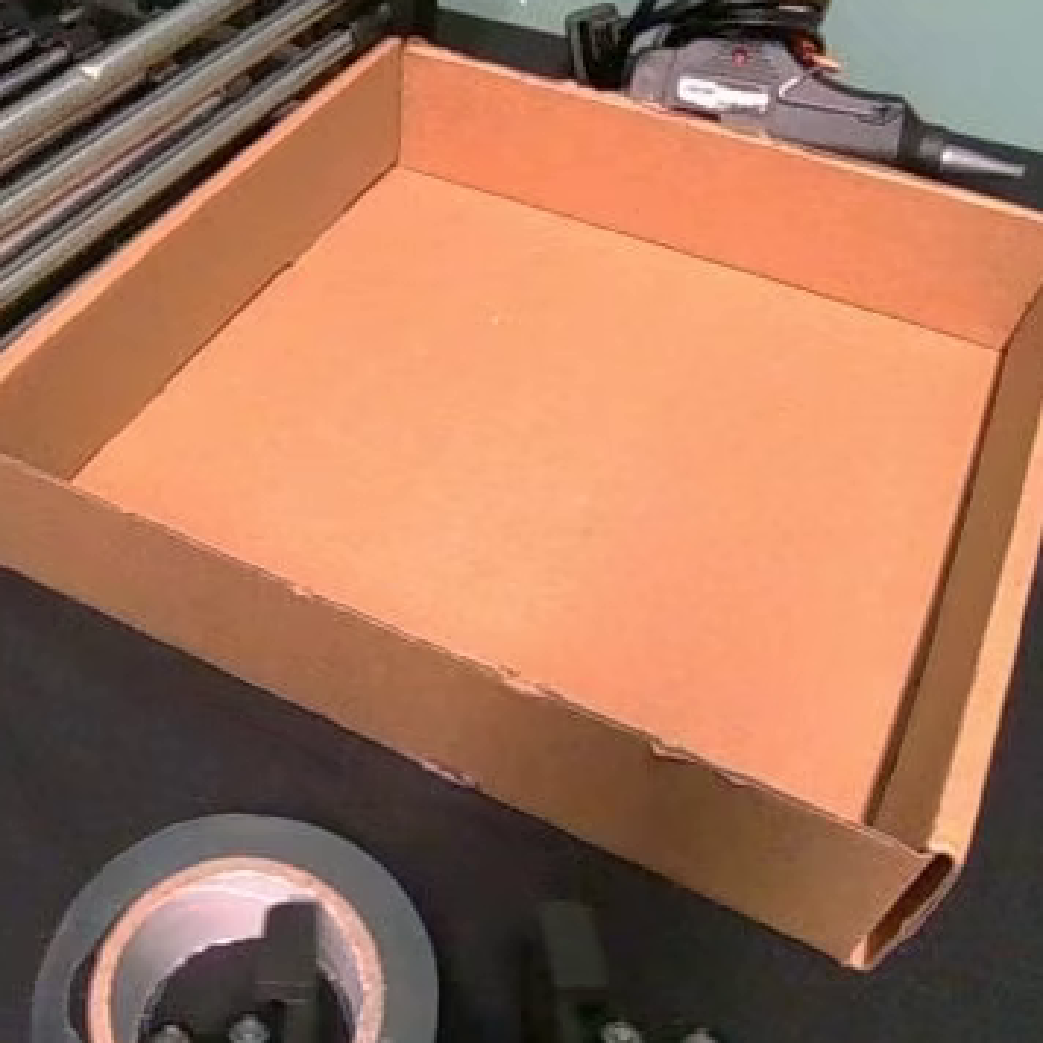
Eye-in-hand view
[request] I'm curious how wide the brown box located at (191, 569) is.
[reply] 202 mm
[request] What is the Euclidean distance between the silver tape located at (104, 980) and the brown box located at (191, 569)?
[reply] 74 mm
[request] Which is the more faraway one, the silver tape located at (104, 980) or the brown box located at (191, 569)?
[reply] The brown box
